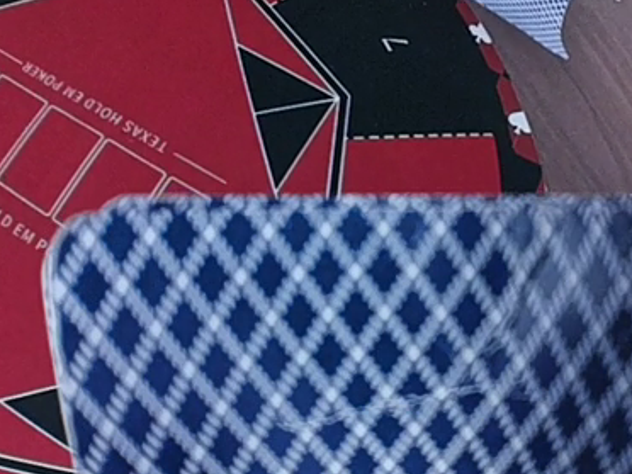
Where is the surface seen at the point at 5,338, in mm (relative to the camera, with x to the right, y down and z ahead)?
(-136, 43, 226)

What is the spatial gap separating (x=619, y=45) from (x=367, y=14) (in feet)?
0.559

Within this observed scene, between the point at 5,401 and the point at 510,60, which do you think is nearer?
the point at 5,401

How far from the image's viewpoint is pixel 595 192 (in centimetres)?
28.5

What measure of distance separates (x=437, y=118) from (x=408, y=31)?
5.5 centimetres

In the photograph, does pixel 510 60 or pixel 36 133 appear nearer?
pixel 36 133

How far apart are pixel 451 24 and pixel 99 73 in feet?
0.627

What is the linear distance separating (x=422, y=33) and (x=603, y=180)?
0.130 meters

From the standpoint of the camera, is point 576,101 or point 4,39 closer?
point 4,39

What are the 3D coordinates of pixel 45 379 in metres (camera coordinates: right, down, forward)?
(-0.117, 0.059, 0.224)

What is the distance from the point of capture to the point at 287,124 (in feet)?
0.894

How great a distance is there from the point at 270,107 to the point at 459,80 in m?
0.102

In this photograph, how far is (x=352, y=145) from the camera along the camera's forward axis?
274mm

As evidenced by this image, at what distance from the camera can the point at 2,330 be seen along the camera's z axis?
22.7 cm

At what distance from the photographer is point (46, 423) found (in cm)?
21.9

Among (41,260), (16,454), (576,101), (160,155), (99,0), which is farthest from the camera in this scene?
(576,101)

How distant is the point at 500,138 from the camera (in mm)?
286

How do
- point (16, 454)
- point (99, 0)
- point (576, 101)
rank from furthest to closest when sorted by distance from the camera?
point (576, 101) > point (99, 0) > point (16, 454)

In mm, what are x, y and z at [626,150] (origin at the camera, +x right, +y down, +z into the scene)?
(179, -52, 300)

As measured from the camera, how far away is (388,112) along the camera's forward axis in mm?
281

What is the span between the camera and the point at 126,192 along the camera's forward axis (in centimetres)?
25.2

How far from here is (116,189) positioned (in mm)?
252

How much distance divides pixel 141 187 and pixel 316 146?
0.274ft
